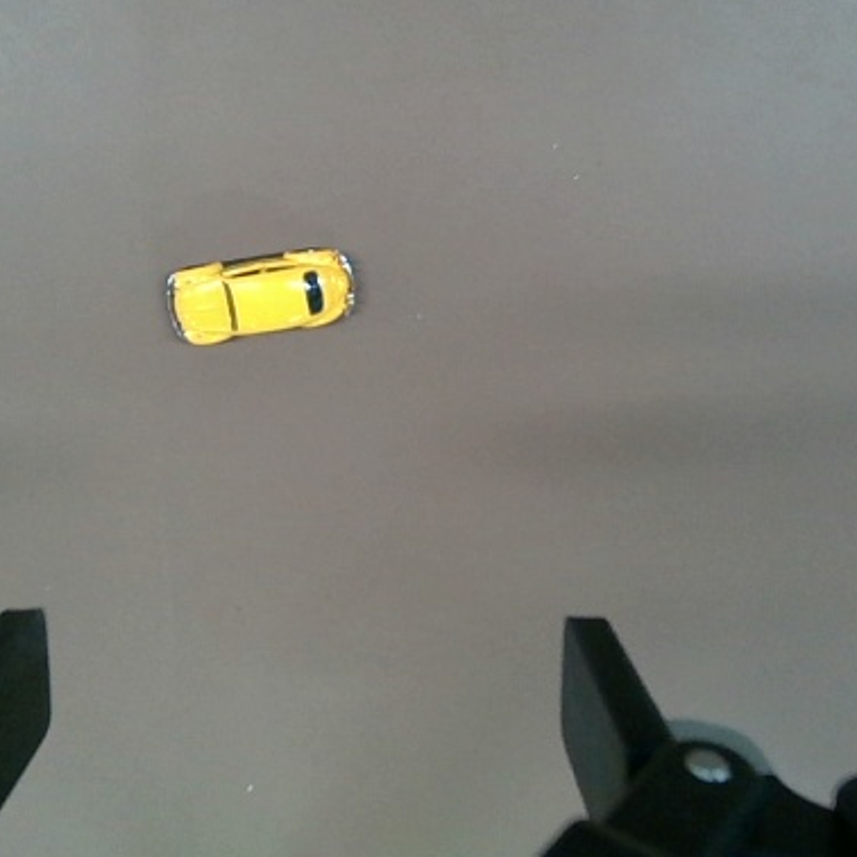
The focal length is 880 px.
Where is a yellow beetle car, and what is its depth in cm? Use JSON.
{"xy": [225, 300], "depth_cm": 51.4}
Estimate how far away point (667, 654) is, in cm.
60.1
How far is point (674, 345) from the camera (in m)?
0.56
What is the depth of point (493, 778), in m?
0.62
